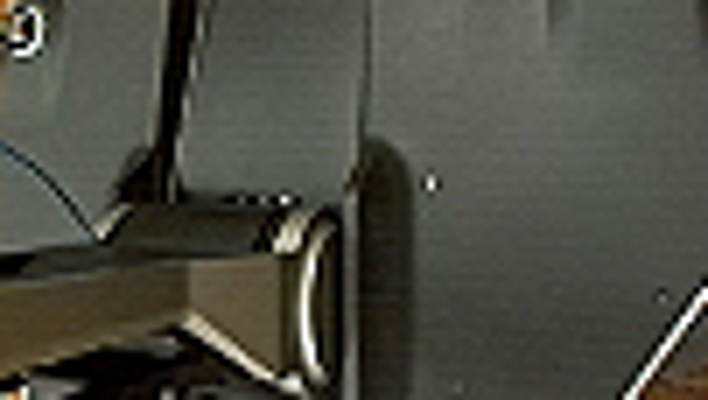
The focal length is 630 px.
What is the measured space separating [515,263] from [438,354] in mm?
78

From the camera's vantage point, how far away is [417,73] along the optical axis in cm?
46.3

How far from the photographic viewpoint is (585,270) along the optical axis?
42.1cm

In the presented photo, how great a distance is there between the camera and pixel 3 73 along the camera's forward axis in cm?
61.3

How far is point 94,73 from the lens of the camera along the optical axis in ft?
1.88

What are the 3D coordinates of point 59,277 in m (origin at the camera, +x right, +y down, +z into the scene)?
(-0.112, 0.030, 0.232)

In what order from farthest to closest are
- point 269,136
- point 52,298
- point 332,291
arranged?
1. point 269,136
2. point 332,291
3. point 52,298

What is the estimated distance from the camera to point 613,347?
1.349 feet

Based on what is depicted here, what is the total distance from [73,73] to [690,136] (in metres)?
0.51

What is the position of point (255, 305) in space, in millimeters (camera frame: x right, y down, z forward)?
(-55, 58, 353)

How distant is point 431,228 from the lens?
0.45 meters

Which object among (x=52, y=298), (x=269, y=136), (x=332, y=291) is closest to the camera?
(x=52, y=298)

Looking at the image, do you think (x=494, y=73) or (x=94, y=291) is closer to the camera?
(x=94, y=291)

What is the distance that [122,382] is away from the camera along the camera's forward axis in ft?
1.03

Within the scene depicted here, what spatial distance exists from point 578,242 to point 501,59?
13.1 centimetres

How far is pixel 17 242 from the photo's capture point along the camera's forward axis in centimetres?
58.8

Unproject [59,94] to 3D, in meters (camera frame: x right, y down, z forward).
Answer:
(-0.289, -0.103, 0.585)

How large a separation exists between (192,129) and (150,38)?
9.2cm

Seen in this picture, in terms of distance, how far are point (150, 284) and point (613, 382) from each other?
0.928 ft

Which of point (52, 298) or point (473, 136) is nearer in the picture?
point (52, 298)

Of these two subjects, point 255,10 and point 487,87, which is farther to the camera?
point 255,10

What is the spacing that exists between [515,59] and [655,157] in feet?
0.34

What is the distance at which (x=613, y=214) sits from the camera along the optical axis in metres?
0.42
